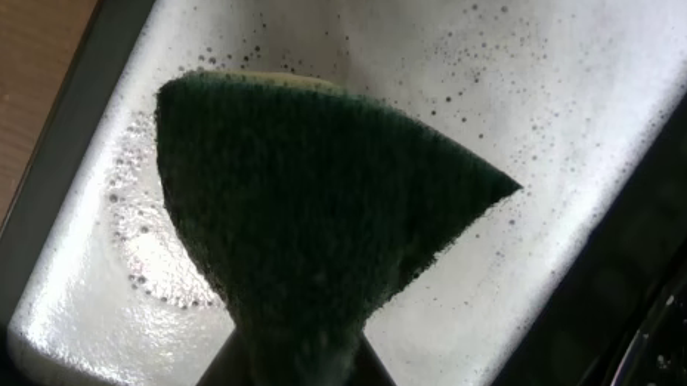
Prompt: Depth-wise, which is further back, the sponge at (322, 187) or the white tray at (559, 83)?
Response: The white tray, by depth.

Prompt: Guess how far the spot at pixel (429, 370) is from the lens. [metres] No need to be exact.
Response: About 0.20 metres from the camera.

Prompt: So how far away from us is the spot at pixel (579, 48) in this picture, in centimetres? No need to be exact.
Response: 17 centimetres, roughly.

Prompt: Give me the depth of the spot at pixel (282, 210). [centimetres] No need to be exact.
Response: Around 7 centimetres.

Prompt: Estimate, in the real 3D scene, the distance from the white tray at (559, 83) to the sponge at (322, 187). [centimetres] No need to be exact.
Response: roughly 14 centimetres

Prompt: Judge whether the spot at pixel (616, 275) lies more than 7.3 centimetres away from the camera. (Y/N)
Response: Y.

